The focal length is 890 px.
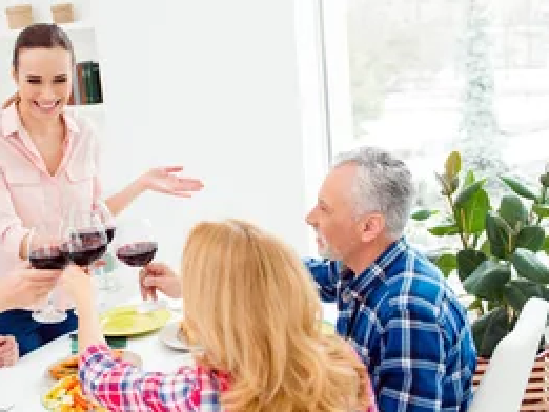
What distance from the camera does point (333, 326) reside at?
2126 mm

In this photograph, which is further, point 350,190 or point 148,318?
point 148,318

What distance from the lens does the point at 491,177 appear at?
3694 mm

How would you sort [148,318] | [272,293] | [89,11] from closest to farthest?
[272,293]
[148,318]
[89,11]

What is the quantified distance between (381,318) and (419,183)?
89.5 inches

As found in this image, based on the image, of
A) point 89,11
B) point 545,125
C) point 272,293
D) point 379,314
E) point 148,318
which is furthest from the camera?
point 89,11

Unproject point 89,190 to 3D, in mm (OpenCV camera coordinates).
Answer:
(-532, -46, 2521)

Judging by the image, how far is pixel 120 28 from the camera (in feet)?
13.0

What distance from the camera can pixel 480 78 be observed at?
3663 millimetres

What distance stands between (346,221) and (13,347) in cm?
84

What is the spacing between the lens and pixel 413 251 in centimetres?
174

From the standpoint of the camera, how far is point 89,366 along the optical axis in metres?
1.49

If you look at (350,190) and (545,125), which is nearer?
(350,190)

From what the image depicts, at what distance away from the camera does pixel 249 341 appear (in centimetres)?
125

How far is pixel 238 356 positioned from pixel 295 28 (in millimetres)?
2552

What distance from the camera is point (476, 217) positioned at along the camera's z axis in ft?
9.82

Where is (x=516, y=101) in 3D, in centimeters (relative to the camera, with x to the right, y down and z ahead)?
(93, -40, 363)

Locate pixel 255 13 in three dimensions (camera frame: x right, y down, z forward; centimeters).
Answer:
(-8, -79, 369)

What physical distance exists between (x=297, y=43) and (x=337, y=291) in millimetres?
1843

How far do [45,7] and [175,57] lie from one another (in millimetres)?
909

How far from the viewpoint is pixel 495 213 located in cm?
315

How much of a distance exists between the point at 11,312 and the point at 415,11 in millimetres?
2164

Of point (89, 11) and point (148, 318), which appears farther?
point (89, 11)
